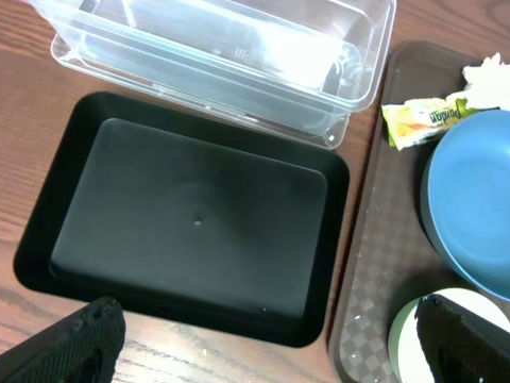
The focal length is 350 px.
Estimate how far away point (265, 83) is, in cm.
29.5
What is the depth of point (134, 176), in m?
0.347
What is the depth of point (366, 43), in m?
0.343
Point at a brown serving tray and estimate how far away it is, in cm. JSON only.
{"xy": [396, 270], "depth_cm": 36.3}
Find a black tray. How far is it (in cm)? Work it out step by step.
Position in the image: (184, 225)
Edges: (44, 185), (336, 249)
Span in the image = √((336 − 44)² + (249 − 185)²) = 299 px
Physical span ≈ 27.7 cm
Depth = focal length × physical span / span in the image = 350 × 27.7 / 299 = 32.4 cm
